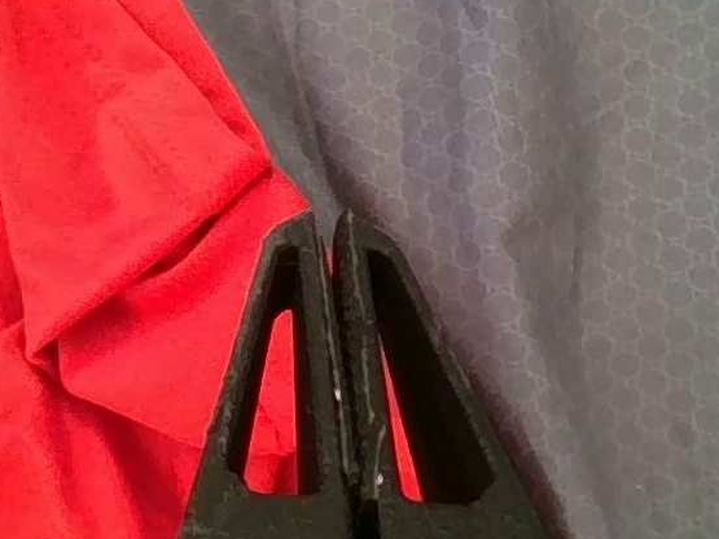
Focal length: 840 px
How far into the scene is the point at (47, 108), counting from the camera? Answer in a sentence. Looking through the camera, the point at (47, 108) is about 19.2cm away.
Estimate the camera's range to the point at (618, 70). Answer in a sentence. The estimated depth of the point at (618, 70) from the camera is 21.4cm.
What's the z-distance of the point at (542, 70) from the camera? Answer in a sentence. From where the picture was taken, the point at (542, 70) is about 21.5cm away.
